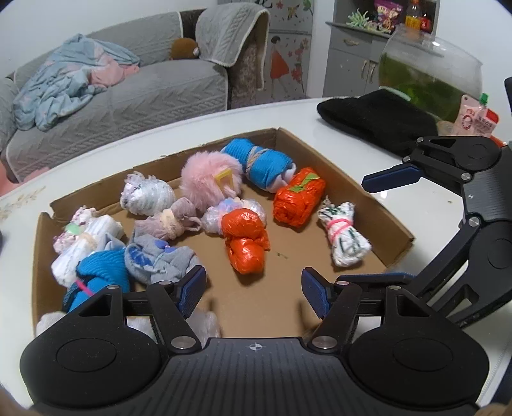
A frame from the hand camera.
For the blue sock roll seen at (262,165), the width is 4 cm.
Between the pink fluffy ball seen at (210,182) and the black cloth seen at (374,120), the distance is 33 cm.
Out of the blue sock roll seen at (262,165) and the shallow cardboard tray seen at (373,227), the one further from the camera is the blue sock roll.
